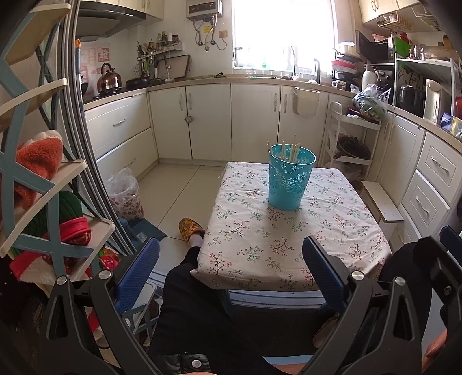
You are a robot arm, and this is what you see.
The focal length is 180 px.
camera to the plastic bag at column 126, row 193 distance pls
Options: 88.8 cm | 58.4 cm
88.8 cm
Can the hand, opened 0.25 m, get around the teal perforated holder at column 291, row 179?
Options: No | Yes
Yes
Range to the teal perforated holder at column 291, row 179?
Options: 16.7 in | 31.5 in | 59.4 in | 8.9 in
16.7 in
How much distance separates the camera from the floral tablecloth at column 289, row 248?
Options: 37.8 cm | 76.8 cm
37.8 cm
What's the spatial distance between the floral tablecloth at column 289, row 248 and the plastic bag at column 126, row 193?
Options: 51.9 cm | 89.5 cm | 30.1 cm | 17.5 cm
89.5 cm
